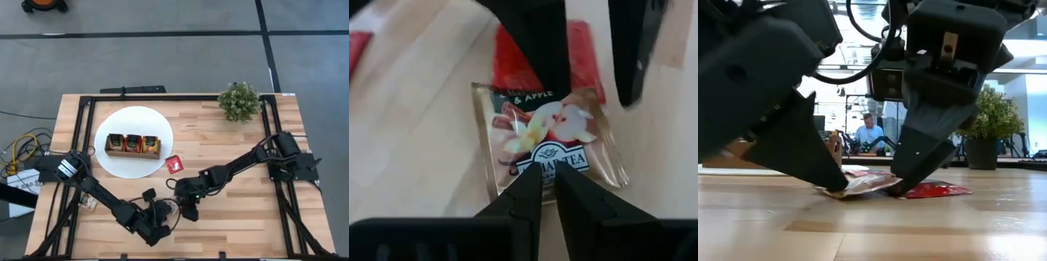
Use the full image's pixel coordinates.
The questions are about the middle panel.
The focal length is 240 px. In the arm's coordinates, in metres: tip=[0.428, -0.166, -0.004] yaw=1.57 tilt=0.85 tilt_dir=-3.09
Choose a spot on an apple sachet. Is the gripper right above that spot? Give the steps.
Apple sachet: pixel (547, 138)
Spot straight below the gripper: (549, 173)
Offset right in the picture ≈ -0.001 m
Offset up in the picture ≈ 0.014 m
Picture right, in the arm's axes = (cos(yaw), sin(yaw)) = (cos(1.57), sin(1.57)) = (0.001, 1.000)
Picture up, in the arm's axes = (-sin(yaw), cos(yaw)) = (-1.000, 0.001)
Move = offset right × picture right + offset up × picture up = -0.001 × (0.001, 1.000) + 0.014 × (-1.000, 0.001) = (-0.014, -0.001) m
New position = tip + move = (0.428, -0.166) + (-0.014, -0.001) = (0.414, -0.167) m
Length of the move = √((-0.014)² + (-0.001)²) = 0.014 m
Lined up (within 0.02 m)? 0.014 < 0.02, so yes
